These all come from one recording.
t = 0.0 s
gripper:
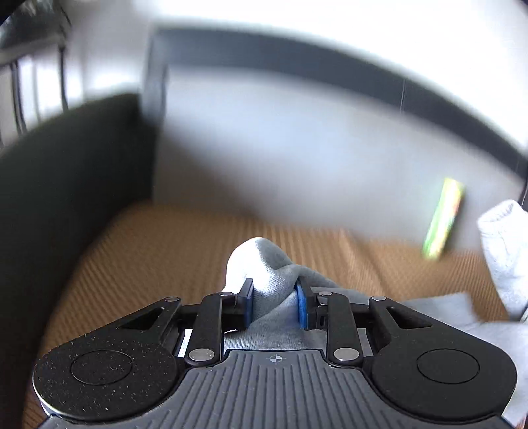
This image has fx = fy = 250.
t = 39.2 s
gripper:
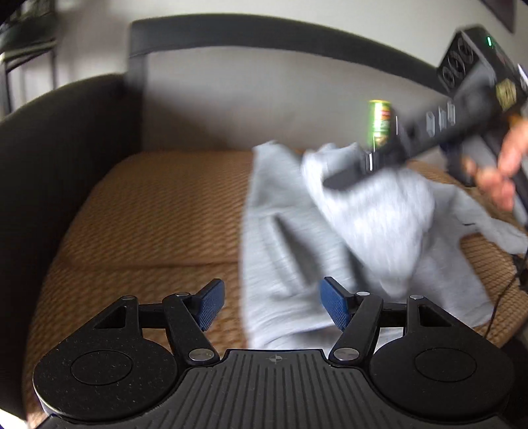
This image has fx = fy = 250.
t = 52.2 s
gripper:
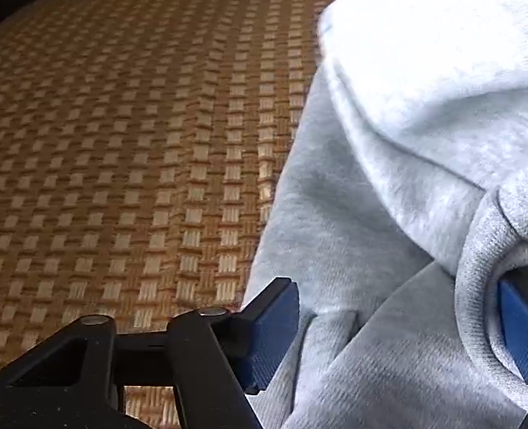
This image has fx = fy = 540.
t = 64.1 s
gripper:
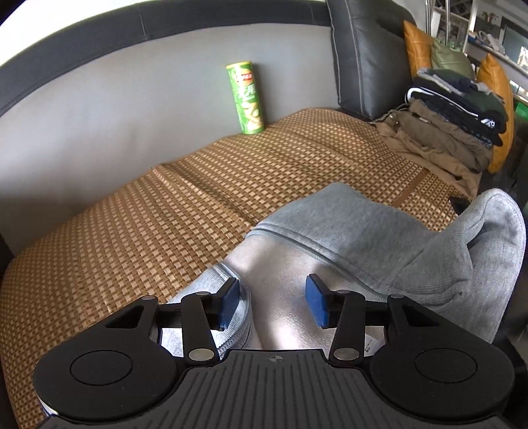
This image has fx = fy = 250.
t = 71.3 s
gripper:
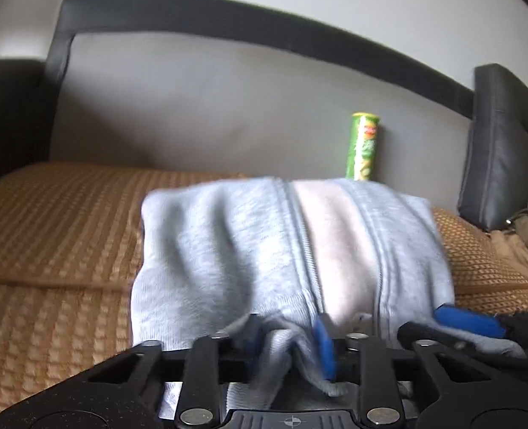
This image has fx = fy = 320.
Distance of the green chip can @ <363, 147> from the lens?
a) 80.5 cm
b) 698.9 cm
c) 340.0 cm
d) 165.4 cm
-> a
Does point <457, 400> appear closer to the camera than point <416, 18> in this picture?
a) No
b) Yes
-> b
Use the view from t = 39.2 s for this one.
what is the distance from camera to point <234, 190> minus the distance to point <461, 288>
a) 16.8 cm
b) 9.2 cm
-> a
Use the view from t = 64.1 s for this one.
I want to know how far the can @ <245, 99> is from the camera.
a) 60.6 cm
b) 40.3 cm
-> a
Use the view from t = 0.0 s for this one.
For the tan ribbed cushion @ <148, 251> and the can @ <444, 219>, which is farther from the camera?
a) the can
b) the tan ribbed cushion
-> a
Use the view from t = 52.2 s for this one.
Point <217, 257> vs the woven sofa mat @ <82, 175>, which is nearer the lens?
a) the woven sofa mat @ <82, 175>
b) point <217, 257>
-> b
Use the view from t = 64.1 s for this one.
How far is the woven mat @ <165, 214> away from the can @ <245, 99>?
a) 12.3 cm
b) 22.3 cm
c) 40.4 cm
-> c
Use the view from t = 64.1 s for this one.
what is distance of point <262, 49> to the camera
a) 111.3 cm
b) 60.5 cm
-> b
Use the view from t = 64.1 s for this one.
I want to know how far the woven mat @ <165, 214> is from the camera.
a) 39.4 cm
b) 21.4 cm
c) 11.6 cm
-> a
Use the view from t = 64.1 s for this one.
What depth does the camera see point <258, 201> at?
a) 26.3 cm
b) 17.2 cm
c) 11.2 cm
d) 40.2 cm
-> d
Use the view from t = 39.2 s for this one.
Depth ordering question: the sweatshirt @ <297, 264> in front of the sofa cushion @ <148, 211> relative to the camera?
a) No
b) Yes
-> b
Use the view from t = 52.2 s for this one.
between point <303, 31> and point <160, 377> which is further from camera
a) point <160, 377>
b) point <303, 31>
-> b
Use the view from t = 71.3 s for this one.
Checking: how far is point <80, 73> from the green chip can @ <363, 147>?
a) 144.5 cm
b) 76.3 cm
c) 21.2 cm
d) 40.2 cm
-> b
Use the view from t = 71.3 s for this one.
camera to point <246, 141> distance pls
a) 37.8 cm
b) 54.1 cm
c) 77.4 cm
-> c
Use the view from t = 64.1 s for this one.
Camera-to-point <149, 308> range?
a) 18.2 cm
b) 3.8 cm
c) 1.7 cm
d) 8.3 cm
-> d
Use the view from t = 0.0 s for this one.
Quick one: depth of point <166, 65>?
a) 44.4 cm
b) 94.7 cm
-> a
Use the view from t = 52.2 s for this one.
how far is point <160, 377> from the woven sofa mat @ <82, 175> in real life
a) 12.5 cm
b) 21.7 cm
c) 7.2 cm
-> b
